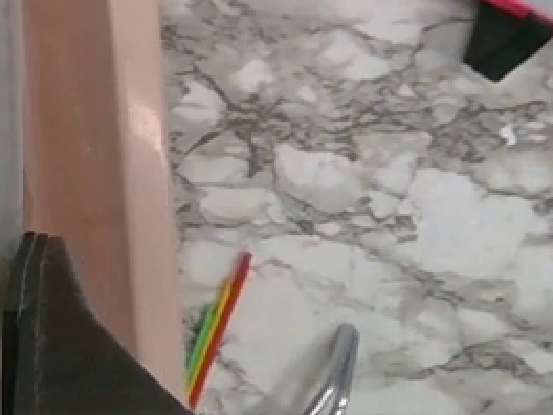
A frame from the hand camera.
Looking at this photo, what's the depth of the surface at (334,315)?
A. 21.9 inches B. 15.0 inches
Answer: B.
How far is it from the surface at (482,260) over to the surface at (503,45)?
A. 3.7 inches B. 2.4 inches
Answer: A.
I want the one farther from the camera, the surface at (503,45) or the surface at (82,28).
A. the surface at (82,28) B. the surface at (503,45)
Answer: B.
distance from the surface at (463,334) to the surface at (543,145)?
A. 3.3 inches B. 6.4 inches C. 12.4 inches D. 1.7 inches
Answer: A.
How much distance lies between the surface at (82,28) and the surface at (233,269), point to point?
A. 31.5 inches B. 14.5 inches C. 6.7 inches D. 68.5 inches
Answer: C.
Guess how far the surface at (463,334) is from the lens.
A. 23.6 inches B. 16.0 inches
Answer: B.
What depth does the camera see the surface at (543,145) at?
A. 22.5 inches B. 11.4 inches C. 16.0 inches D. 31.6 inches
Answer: C.
